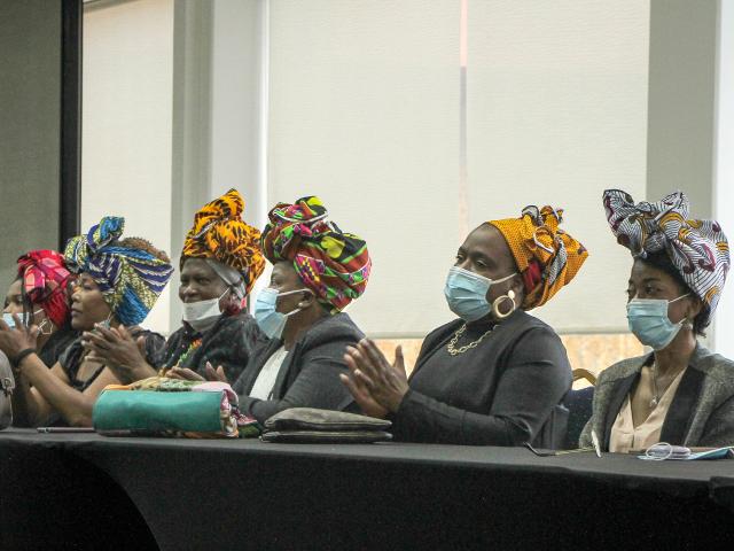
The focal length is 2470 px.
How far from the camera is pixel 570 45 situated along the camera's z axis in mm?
9355

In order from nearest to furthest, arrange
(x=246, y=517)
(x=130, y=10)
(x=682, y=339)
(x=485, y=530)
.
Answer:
1. (x=485, y=530)
2. (x=246, y=517)
3. (x=682, y=339)
4. (x=130, y=10)

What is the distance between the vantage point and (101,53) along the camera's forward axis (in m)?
13.2

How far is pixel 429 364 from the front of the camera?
6642 millimetres

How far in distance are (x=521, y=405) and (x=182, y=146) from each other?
5.64 m

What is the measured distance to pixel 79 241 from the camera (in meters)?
9.47

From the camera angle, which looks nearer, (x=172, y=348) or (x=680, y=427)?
(x=680, y=427)

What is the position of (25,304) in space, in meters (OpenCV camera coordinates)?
(-1.36, 0.12, 9.81)

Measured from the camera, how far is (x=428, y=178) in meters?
10.1

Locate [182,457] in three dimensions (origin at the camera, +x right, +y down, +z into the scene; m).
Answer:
(-0.40, 0.39, 5.30)

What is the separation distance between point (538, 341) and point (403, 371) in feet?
1.50

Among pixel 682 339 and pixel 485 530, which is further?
pixel 682 339

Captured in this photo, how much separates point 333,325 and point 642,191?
6.85 ft

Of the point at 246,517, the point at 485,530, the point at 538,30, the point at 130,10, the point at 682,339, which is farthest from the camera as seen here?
the point at 130,10

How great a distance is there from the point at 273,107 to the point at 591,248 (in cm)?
267

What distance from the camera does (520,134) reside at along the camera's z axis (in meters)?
9.59

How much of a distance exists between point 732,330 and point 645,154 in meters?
1.14

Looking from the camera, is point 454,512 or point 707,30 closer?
point 454,512

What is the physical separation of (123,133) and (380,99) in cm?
265

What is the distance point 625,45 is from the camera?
903 cm

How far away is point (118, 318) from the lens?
9123mm

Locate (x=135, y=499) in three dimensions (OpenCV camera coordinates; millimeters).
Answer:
(-522, 507, 5570)

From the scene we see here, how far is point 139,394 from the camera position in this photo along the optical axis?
19.8 feet
